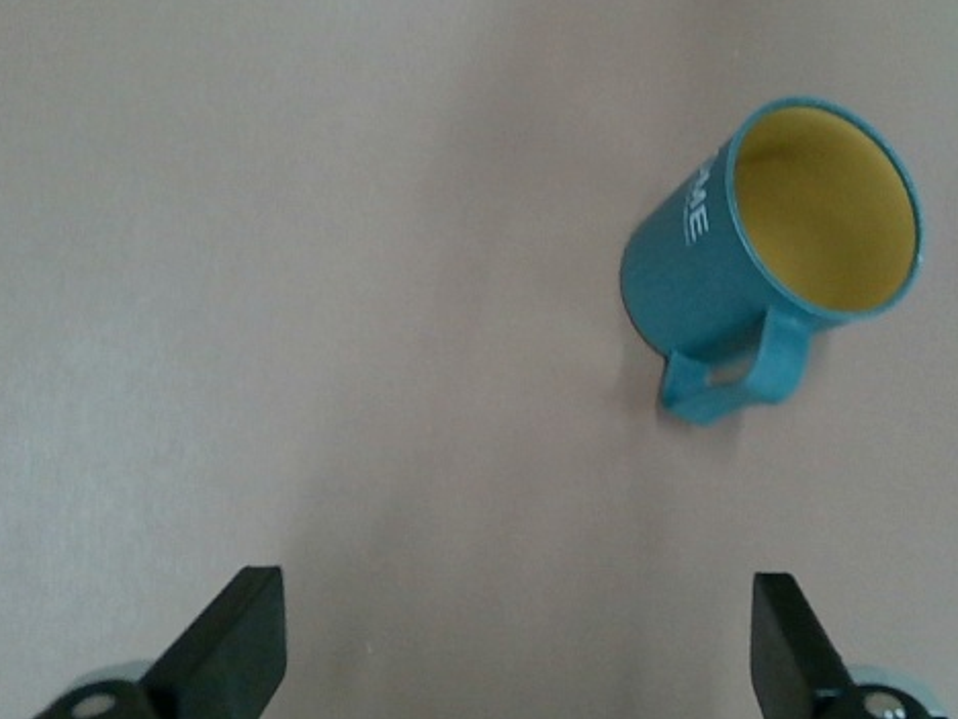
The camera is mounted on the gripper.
**If the gripper moves 0.29 meters in the direction it points, is it still short of the cup, or not? True or false?**
False

**From the wrist camera, does the cup show up left or right of the gripper? Tell me briefly.**
The cup? right.

**Up-down offset from the TCP line to the cup, per the wrist camera? I need it in metres. Tell me briefly.**
Roughly 0.069 meters up.

